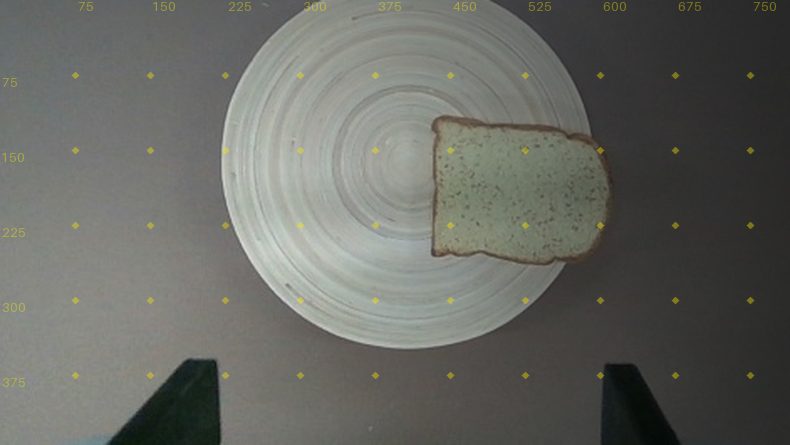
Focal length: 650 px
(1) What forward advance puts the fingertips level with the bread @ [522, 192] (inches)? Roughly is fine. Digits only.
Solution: 14
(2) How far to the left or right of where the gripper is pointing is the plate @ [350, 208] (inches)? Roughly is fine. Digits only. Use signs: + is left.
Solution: 3
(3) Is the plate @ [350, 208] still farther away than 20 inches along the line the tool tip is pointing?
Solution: Nope
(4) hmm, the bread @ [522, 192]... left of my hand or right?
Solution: right
